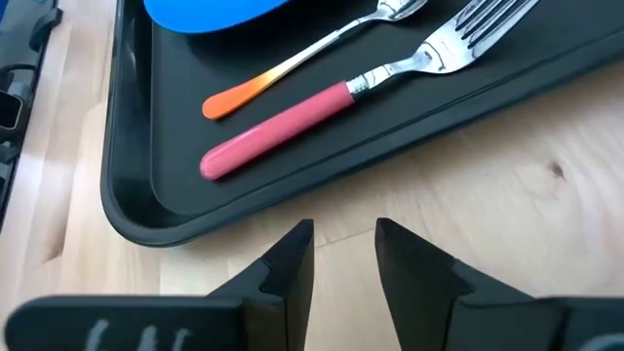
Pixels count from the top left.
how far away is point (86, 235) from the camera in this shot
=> roughly 206 mm
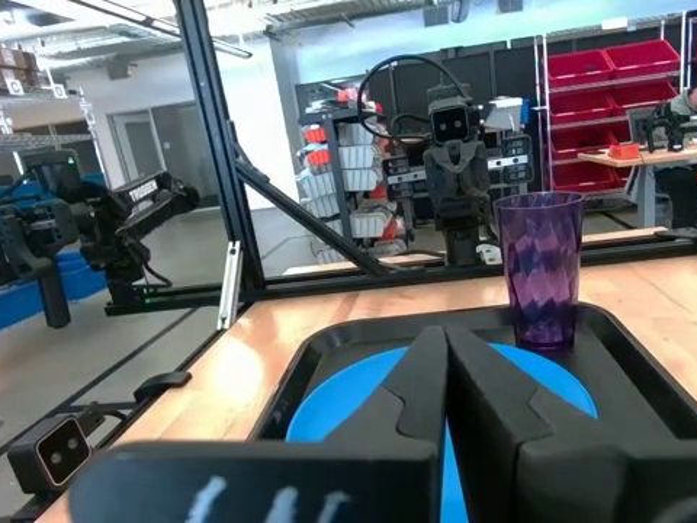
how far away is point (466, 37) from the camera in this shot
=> roughly 4045 mm
